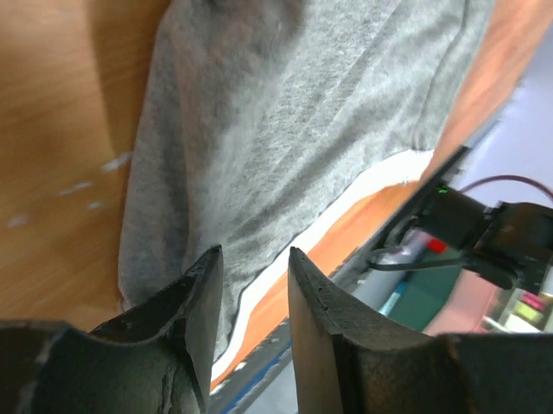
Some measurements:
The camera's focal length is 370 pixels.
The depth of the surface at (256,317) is 23.7 centimeters.
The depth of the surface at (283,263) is 19.0 centimeters.
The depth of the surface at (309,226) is 19.1 centimeters.
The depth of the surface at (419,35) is 17.4 centimeters.
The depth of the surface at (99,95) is 7.7 centimeters.
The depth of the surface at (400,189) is 34.7 centimeters.
